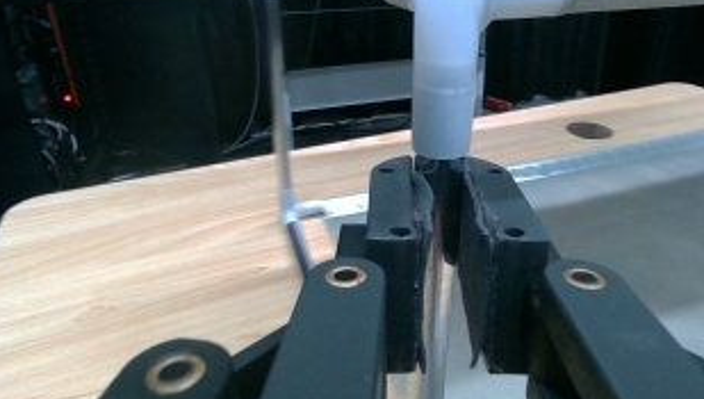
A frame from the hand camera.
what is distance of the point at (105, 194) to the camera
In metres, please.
0.438 metres.
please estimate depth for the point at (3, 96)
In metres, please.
1.193 metres.
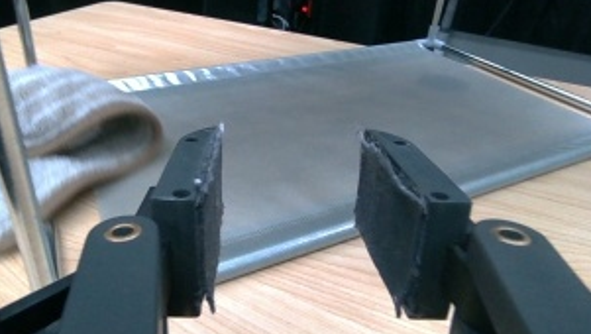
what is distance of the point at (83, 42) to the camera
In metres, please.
0.502 metres.
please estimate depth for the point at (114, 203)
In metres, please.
0.259 metres.
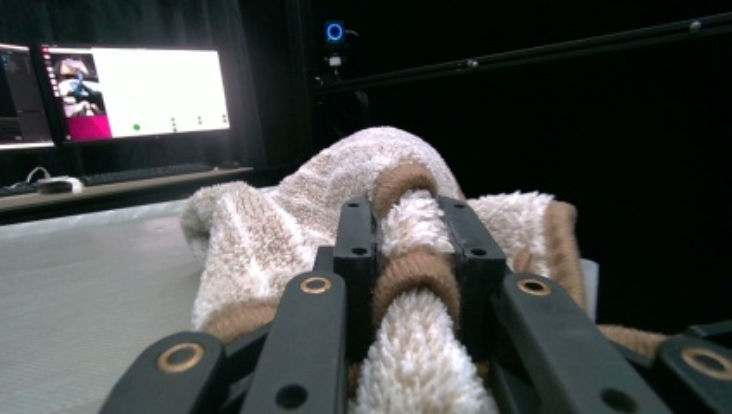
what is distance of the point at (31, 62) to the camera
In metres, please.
1.260 metres.
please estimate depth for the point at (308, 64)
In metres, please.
1.421 metres.
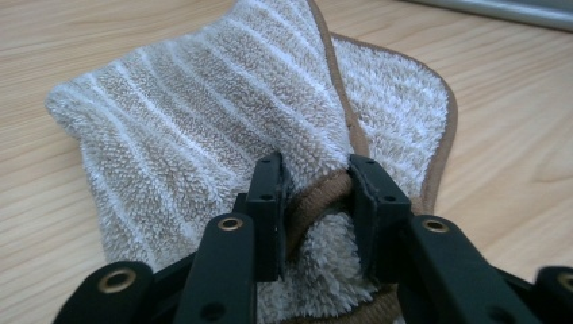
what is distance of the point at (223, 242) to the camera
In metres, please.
0.063 metres.
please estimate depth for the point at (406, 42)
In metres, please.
0.187 metres.
